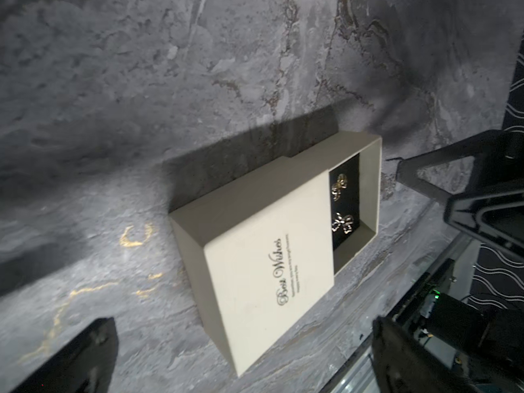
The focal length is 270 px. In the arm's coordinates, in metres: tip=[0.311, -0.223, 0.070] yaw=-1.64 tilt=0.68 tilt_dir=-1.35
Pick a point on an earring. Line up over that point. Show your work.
Earring: pixel (343, 223)
Where the gripper would land: (203, 289)
Gap right in the image ≈ 0.116 m
Gap up in the image ≈ -0.006 m (measured parallel to the ground, though from here the point appears above the landing spot)
Image right, in the arm's axes = (cos(yaw), sin(yaw)) = (cos(-1.64), sin(-1.64)) = (-0.069, -0.998)
Image up, in the arm's axes = (-sin(yaw), cos(yaw)) = (0.998, -0.069)
Move = gap right · image right + gap up · image up = 0.116 · (-0.069, -0.998) + (-0.006) · (0.998, -0.069) = (-0.014, -0.115) m
Target = tip + move = (0.311, -0.223) + (-0.014, -0.115) = (0.297, -0.338) m
Distance to move = √((-0.014)² + (-0.115)²) = 0.116 m
Lined up before the move (within 0.02 m)? 0.116 ≥ 0.02, so no
